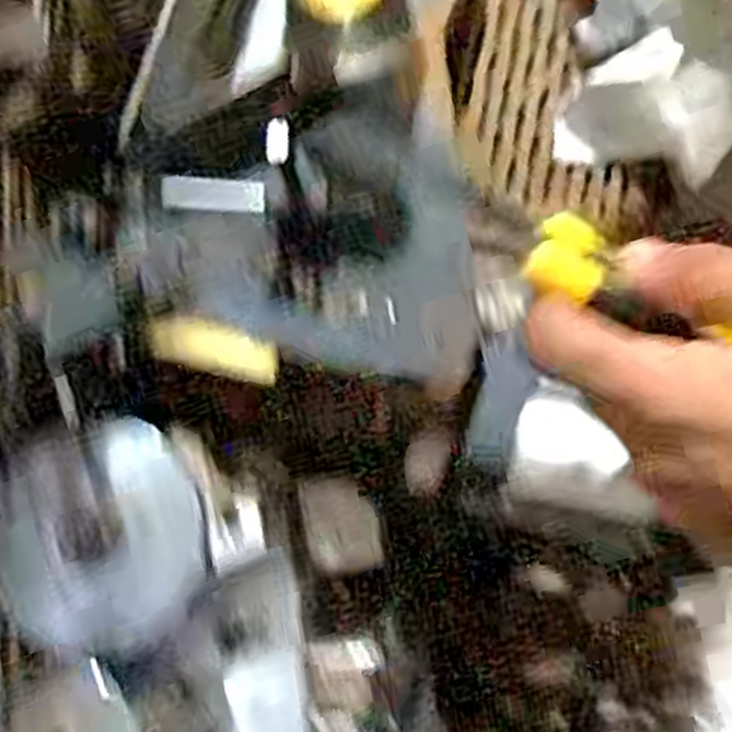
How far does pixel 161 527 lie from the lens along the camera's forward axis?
42.1 cm

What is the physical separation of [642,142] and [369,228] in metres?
0.18

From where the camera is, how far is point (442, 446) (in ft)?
1.25

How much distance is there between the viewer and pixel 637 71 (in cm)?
50.8

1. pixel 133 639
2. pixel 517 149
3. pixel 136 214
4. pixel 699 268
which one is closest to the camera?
pixel 699 268

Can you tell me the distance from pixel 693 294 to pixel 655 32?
277 millimetres

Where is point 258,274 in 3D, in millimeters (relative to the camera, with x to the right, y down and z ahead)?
(-53, -45, 471)

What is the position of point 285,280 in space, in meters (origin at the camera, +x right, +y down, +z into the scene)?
(-0.040, -0.043, 0.476)

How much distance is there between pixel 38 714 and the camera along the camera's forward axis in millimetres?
392

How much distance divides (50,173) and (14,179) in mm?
18

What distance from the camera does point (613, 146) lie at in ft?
1.84

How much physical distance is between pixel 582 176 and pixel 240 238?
0.731 ft

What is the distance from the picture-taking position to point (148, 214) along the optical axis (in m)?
0.47

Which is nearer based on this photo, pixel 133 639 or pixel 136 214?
pixel 133 639

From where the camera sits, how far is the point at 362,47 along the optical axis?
52.6 cm

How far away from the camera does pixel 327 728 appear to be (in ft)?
1.54

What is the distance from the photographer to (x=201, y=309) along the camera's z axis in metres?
0.46

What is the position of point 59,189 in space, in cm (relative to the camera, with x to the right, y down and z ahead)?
(-14.5, -8.4, 45.4)

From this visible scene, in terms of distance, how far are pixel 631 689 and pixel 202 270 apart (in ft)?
1.47

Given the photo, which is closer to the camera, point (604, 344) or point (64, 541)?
point (604, 344)

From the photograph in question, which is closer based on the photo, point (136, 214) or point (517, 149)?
point (136, 214)

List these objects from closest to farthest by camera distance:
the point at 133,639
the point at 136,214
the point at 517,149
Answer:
the point at 133,639, the point at 136,214, the point at 517,149

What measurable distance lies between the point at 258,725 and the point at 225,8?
384mm
